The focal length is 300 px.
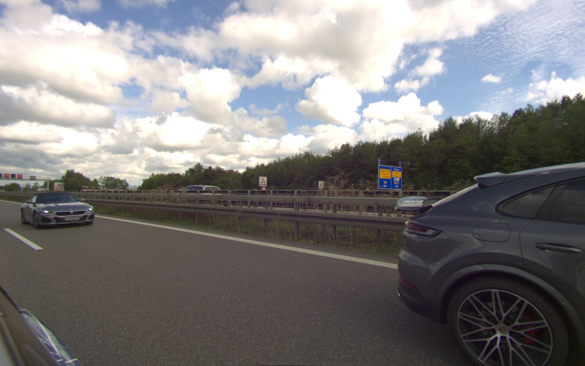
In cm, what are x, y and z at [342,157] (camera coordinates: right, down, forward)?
(1407, -613, 7816)

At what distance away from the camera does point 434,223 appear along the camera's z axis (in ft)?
8.53

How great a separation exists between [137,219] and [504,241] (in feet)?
52.4

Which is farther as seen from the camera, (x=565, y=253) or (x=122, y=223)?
(x=122, y=223)

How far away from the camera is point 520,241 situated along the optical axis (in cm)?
223

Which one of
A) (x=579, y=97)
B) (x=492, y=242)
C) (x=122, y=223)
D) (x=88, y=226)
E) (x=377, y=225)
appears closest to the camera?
(x=492, y=242)

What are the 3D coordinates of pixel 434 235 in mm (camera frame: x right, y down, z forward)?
(1197, 424, 2483)

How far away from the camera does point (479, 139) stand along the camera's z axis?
65.5m

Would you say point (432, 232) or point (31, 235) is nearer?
point (432, 232)

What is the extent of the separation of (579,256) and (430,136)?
7489cm

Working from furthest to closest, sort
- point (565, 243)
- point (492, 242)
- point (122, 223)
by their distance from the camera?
point (122, 223)
point (492, 242)
point (565, 243)

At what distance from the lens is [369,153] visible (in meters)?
74.1

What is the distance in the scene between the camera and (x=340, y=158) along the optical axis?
7765 cm

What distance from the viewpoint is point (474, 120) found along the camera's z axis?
224 ft

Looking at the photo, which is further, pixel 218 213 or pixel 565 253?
pixel 218 213

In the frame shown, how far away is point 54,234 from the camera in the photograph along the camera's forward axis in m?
9.89

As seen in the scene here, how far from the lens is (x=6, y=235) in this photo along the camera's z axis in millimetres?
9914

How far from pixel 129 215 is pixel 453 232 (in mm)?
16706

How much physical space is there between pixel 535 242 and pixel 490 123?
251 feet

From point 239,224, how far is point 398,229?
8744mm

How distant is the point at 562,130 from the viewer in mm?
50118

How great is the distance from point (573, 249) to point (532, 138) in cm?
6112

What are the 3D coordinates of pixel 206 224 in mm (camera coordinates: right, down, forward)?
(-3236, 1639, 12069)
